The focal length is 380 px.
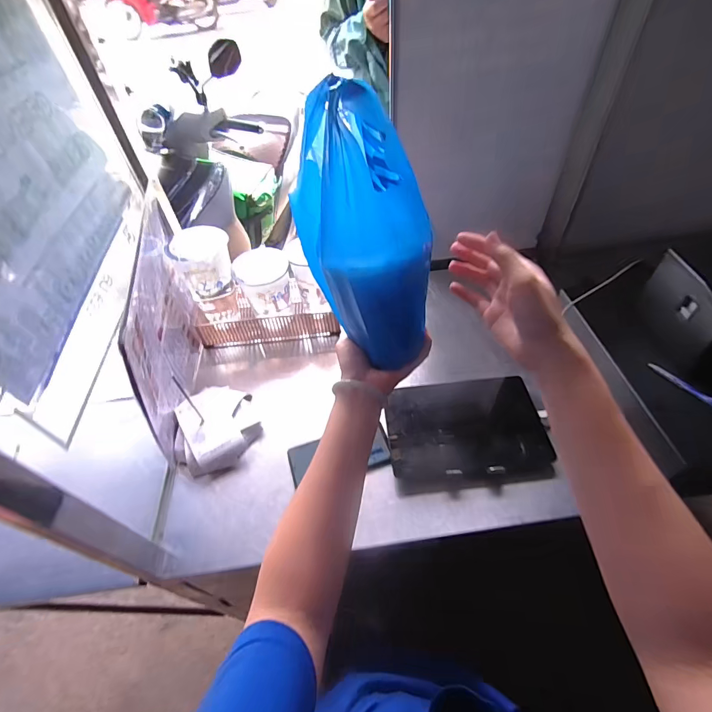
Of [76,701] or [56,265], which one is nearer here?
[56,265]

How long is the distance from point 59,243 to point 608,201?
38.86 inches

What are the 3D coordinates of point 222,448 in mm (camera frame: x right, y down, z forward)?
(-215, 150, 615)

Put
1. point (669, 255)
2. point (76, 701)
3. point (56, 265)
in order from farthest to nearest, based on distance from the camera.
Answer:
point (76, 701)
point (669, 255)
point (56, 265)

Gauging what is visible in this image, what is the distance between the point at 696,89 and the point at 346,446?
133.9cm

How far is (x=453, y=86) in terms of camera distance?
2.365 ft

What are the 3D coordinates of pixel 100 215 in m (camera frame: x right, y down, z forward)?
(-0.357, -0.196, 0.540)

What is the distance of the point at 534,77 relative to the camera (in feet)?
2.376

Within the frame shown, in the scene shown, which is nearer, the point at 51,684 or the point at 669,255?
the point at 669,255

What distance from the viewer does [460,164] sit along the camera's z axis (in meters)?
0.811

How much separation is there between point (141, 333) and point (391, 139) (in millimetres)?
390

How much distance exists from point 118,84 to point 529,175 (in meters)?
1.412

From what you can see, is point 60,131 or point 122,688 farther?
point 122,688

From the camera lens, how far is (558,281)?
0.939 metres

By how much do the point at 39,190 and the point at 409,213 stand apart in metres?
0.416

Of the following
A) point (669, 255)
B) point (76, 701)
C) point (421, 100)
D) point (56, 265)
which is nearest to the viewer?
point (56, 265)

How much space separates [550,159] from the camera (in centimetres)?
82.2

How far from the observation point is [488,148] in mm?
799

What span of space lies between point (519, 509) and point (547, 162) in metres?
0.718

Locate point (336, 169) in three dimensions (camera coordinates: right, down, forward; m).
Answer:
(-0.015, -0.149, 0.308)

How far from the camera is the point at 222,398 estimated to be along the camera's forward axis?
0.674 metres

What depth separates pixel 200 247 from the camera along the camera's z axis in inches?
28.34

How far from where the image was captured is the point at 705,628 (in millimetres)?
231
